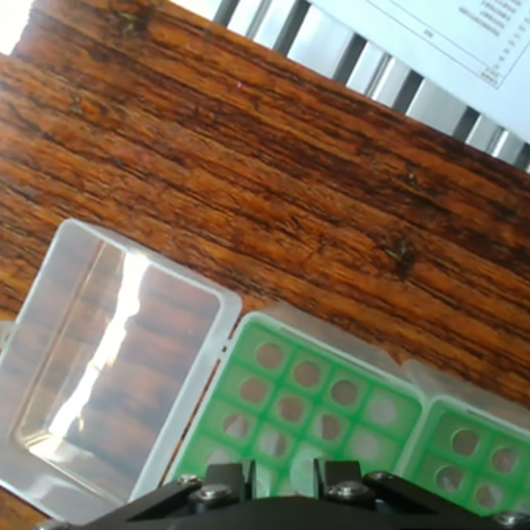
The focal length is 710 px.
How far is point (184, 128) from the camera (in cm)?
43.0
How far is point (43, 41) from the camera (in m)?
0.431
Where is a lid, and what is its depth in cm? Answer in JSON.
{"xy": [110, 345], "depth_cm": 43.2}
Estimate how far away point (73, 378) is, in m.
0.433
